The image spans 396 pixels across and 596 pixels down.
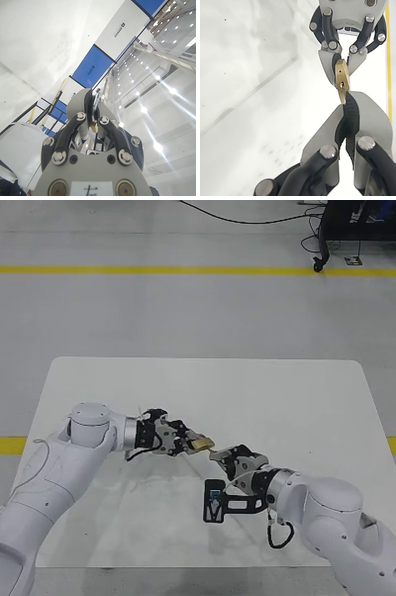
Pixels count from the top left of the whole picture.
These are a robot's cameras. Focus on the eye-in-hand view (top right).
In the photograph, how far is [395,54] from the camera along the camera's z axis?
6.496 ft

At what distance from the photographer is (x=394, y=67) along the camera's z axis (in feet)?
6.438

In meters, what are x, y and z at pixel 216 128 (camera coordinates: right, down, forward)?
(-0.101, 0.039, 0.233)

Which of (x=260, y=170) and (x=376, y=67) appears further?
(x=376, y=67)

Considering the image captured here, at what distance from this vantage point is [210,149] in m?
0.227

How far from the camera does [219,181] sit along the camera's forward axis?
22.9 centimetres

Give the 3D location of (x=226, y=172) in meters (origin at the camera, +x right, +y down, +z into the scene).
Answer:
(-0.092, 0.098, 0.233)

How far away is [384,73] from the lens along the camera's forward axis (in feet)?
1.610

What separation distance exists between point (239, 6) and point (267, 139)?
0.645ft

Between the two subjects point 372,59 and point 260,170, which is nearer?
point 260,170

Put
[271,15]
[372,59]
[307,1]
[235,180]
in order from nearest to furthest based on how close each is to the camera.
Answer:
[235,180], [271,15], [307,1], [372,59]

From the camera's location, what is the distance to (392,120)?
1.902m

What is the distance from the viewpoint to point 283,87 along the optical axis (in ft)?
0.947

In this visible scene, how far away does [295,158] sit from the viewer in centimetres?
28.8

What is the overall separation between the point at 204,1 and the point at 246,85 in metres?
0.116

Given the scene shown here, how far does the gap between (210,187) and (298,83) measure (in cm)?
19.4

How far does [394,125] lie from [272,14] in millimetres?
2126

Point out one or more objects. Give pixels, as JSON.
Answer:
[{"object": "small keyhole", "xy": [341, 87]}]
